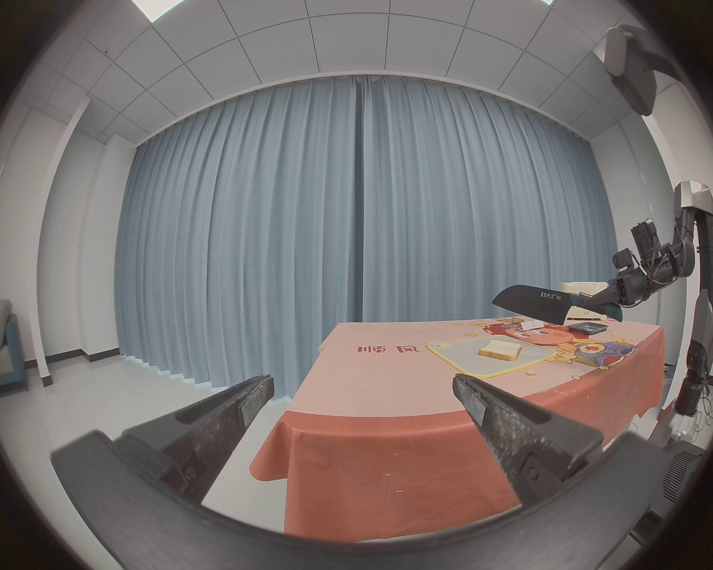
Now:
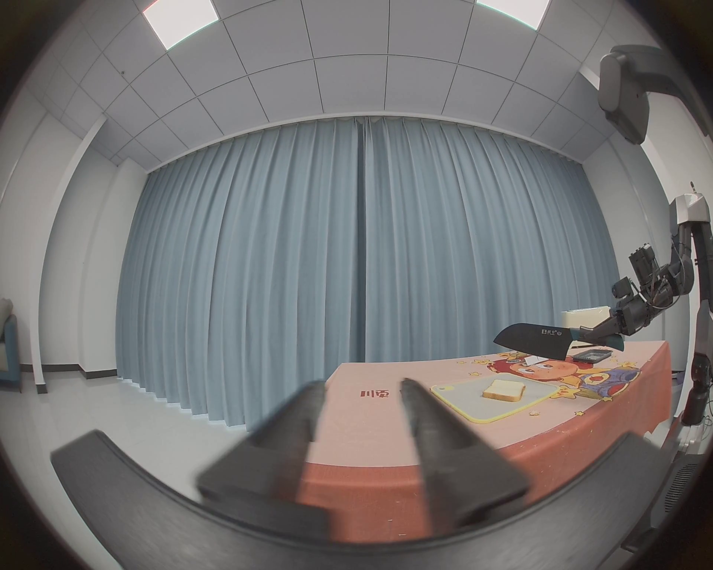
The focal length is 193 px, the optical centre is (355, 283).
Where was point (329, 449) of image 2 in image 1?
[325, 400]
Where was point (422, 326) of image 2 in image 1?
[419, 290]
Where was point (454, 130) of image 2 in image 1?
[459, 93]
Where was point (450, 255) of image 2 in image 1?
[450, 220]
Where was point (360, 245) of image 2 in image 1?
[357, 207]
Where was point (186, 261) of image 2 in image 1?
[180, 231]
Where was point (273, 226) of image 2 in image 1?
[268, 189]
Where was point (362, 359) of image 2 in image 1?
[359, 320]
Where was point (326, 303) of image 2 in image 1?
[323, 265]
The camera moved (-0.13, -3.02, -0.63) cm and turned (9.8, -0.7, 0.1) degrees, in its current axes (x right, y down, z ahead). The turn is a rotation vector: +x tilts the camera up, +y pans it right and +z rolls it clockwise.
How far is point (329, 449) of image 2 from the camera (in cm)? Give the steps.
In image 1: (325, 400)
Lens distortion: too large to triangulate
Estimated depth ≈ 20.7 cm
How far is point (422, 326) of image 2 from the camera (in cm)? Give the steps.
In image 1: (419, 290)
Lens distortion: small
Without the rotation = (419, 290) rotated by (-9.8, 0.7, -0.1) degrees = (423, 324)
Disparity in y = 324 - 326 = -2 px, too small to triangulate
Estimated depth ≈ 122.5 cm
